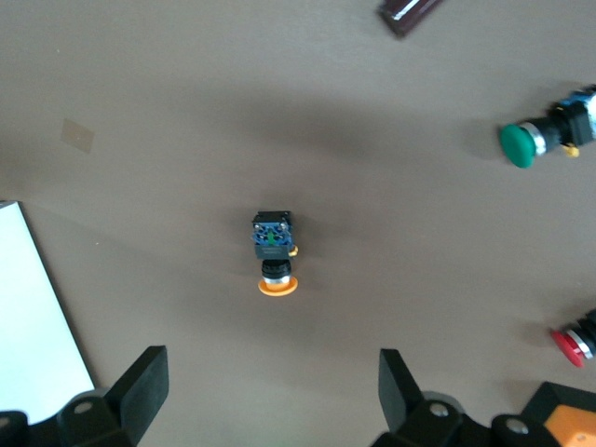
[request] Swinging the camera left or right would put the orange box at column 568, row 420 farther from the centre of view. Which is it?
[reply] left
[request] A person stands in front of the camera, facing it. Which of their hands, left or right, is farther from the red button at column 570, row 340?
[reply] right
[request] Which side of the red button at column 570, row 340, right or left as the camera sees it, would you poke so that it slides farther from the yellow button at column 272, row 252?
[reply] left
[request] Scanning this photo from bottom to top, which do you reach first, the yellow button at column 272, row 252 or the red button at column 570, row 340?
[reply] the red button
[request] Scrolling through this picture from its lower end, which of the yellow button at column 272, row 252 or the red button at column 570, row 340 do you come across first?
[reply] the red button
